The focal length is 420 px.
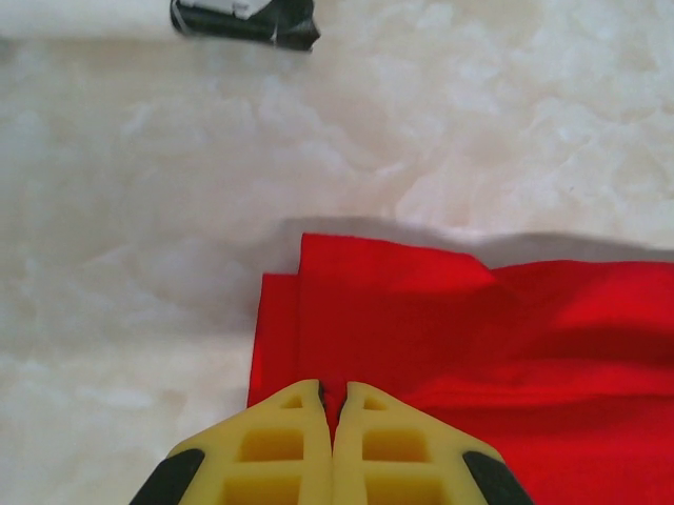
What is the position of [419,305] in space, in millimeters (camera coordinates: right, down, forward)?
(38, 21, 175)

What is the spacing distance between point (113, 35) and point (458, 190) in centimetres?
16.8

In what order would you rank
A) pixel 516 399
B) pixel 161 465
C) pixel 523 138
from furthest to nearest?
pixel 523 138 → pixel 516 399 → pixel 161 465

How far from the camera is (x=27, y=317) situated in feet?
0.556

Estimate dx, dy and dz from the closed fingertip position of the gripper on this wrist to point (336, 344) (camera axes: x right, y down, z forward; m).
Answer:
(0.002, 0.002, 0.075)

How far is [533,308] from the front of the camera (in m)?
0.174

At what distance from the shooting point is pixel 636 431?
0.164 m

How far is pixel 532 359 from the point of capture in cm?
17.1

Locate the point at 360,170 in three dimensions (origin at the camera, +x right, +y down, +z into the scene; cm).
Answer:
(1.4, -3.9, 18.9)

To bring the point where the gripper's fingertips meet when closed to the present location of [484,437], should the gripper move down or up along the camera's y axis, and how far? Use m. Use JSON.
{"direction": "down", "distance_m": 0.038}

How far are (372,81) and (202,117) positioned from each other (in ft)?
0.267

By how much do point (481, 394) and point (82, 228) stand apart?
18.2cm

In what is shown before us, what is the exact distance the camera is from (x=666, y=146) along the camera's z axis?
0.201 meters

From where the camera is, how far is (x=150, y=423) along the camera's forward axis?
0.165 m

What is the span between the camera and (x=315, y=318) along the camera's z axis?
168 mm

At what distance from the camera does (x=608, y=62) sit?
0.679 feet

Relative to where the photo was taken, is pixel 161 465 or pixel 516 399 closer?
pixel 161 465

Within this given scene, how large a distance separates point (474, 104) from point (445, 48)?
0.106 feet

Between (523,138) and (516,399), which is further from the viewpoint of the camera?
(523,138)

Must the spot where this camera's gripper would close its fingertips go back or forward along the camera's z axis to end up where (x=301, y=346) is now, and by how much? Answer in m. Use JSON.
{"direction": "forward", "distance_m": 0.071}

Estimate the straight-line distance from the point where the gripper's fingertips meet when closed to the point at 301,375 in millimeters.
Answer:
71

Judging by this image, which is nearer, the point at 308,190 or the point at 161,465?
the point at 161,465

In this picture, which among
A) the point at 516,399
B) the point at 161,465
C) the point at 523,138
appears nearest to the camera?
the point at 161,465

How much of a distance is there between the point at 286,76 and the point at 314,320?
115mm

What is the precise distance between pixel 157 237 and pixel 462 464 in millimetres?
156

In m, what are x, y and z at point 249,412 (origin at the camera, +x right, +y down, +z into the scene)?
(-0.015, 0.029, 0.077)

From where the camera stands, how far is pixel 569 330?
16.8 cm
